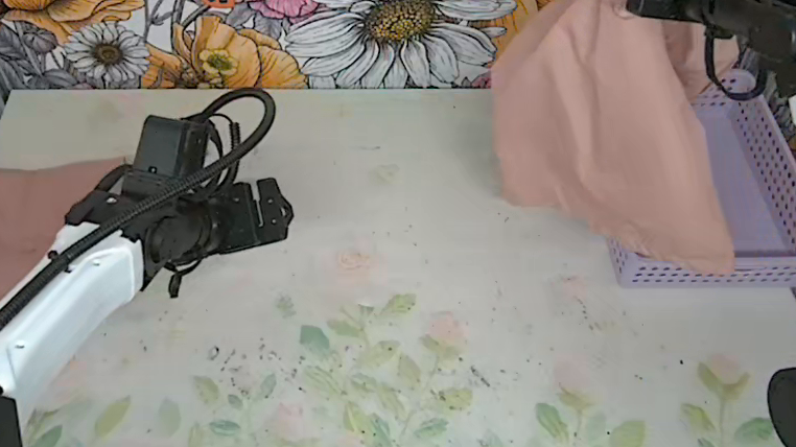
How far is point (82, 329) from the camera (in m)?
0.560
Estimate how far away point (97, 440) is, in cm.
88.9
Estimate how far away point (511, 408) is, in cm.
92.2
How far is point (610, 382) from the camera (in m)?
0.938
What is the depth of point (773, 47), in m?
0.508
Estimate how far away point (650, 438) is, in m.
0.896
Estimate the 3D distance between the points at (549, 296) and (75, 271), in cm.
65.0
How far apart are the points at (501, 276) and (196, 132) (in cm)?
49.8
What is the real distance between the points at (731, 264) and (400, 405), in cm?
39.0
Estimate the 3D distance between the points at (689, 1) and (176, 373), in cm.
68.6
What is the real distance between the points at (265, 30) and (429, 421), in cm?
60.7
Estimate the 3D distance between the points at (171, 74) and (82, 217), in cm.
65.8
